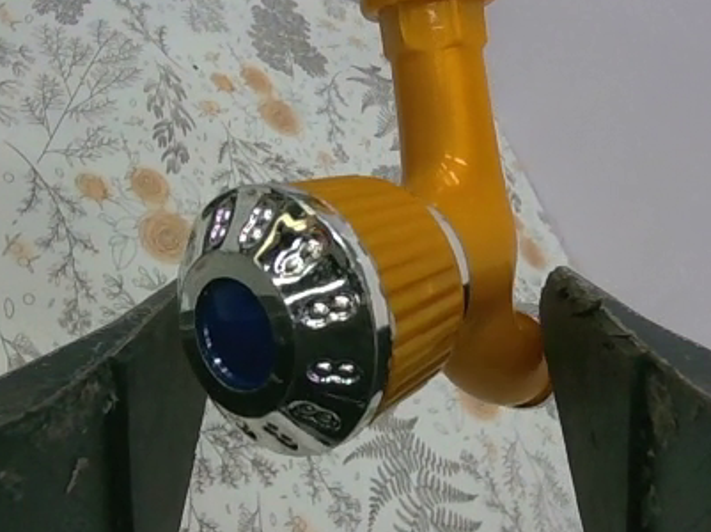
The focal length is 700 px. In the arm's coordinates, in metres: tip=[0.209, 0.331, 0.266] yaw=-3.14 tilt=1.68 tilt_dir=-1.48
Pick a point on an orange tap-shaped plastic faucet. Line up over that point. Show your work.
Orange tap-shaped plastic faucet: pixel (437, 112)
Where the gripper would land: (379, 284)
Error right in the picture ≈ -0.015 m (measured in the arm's xy plane; from this camera angle, the point appears right of the landing spot)
Error up in the picture ≈ 0.009 m
Picture right, in the arm's axes = (cos(yaw), sin(yaw)) = (cos(-3.14), sin(-3.14)) = (-1.000, -0.002)
Picture up, in the arm's axes = (-sin(yaw), cos(yaw)) = (0.002, -1.000)
Move = error right × picture right + error up × picture up = -0.015 × (-1.000, -0.002) + 0.009 × (0.002, -1.000) = (0.015, -0.009) m
Goal = tip + move = (0.209, 0.331) + (0.015, -0.009) = (0.224, 0.322) m
Distance to move = √(0.015² + (-0.009)²) = 0.017 m
Already lined up (within 0.02 m)? 0.017 < 0.02, so yes
